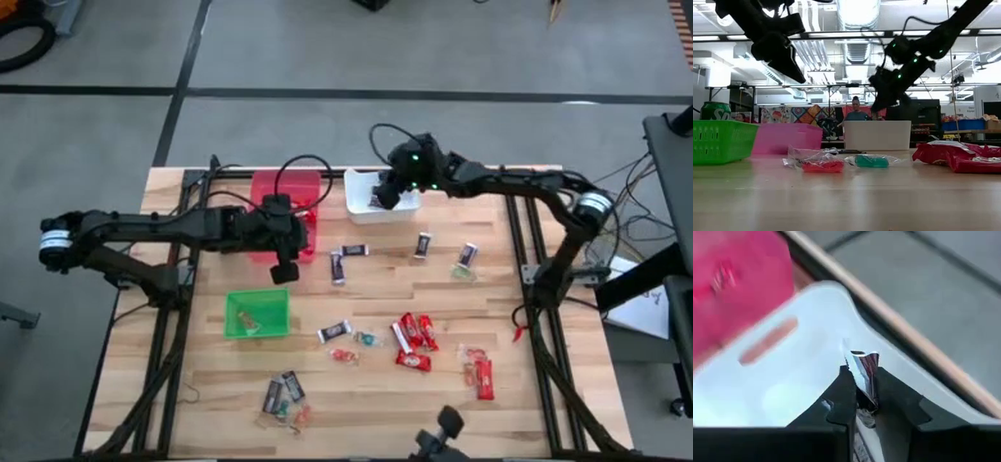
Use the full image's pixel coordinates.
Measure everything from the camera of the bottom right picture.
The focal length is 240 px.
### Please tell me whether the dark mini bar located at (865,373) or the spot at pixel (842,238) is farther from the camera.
The spot at pixel (842,238) is deeper.

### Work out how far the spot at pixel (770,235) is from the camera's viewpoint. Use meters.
0.255 meters or so.

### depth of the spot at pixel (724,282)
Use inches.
11.0 inches.

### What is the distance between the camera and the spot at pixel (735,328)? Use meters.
Roughly 0.261 meters from the viewpoint.

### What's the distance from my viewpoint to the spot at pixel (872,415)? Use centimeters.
9.8 centimeters from the camera.

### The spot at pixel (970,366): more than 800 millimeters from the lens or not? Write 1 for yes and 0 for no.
1

